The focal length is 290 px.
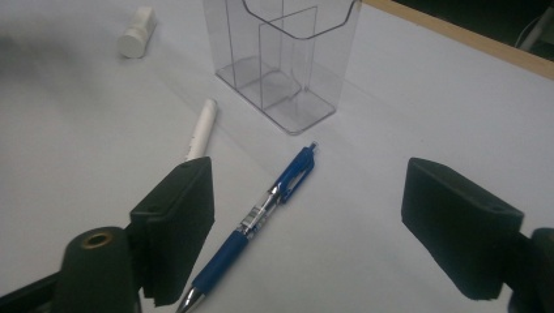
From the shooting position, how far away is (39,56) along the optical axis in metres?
0.311

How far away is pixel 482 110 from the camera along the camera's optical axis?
10.79 inches

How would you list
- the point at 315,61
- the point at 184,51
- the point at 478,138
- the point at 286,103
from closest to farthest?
the point at 315,61 < the point at 286,103 < the point at 478,138 < the point at 184,51

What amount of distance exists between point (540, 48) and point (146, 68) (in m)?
1.719

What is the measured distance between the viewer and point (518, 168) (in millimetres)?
225

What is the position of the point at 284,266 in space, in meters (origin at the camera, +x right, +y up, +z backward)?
(0.004, -0.066, -0.169)

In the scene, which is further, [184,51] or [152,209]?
[184,51]

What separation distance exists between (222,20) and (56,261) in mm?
208

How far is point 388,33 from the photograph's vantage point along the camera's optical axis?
14.75 inches

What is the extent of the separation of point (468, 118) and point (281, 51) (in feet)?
0.636

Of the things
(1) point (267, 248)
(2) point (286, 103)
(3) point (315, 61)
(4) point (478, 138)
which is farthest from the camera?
(4) point (478, 138)

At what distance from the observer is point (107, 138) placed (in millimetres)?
233

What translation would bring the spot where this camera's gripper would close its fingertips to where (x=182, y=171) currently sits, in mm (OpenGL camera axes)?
(-37, 2, 29)

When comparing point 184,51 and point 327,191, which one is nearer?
point 327,191

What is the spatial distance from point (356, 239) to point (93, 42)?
364 millimetres

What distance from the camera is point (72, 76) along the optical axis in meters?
0.290

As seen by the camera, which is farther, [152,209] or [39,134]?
[39,134]

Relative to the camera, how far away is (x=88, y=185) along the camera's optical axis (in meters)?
0.202

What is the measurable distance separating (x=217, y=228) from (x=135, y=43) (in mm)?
238

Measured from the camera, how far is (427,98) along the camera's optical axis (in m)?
0.284

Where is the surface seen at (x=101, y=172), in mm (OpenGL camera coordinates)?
(-131, -12, -211)

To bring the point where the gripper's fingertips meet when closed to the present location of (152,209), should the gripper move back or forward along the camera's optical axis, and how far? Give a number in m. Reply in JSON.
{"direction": "back", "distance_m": 0.048}

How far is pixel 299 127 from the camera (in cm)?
24.0

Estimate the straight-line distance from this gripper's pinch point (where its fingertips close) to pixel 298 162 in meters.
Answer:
0.099

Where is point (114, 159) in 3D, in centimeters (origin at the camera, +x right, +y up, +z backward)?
(-12.6, -0.3, -21.9)

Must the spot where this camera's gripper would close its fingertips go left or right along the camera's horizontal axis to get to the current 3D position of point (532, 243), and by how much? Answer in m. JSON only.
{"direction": "right", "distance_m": 0.047}

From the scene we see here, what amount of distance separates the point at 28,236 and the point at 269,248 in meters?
0.151
